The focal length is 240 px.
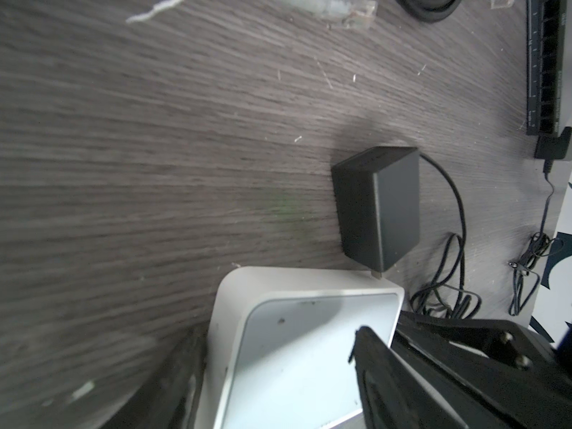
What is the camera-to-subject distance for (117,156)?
7.0 cm

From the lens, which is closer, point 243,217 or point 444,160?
point 243,217

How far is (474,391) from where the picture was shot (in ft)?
0.40

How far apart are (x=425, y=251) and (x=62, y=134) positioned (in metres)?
0.22

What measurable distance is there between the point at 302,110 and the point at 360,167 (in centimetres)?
3.5

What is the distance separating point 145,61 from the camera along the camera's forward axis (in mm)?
68

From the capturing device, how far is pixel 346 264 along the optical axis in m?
0.14

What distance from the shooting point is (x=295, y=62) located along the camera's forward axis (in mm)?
96

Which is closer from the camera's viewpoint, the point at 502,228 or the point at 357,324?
the point at 357,324

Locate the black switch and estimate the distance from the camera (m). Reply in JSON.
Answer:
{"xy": [545, 67], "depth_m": 0.224}

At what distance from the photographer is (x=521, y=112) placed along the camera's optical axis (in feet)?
0.82

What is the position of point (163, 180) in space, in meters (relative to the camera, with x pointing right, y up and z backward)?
(-0.041, 0.011, -0.078)

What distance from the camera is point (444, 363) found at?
132 mm

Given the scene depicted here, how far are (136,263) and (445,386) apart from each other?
0.516 feet

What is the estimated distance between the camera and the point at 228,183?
0.09m

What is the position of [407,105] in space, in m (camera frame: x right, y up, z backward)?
(0.071, 0.060, -0.142)

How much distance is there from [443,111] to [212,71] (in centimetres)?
16.1

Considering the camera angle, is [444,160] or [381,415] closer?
[381,415]
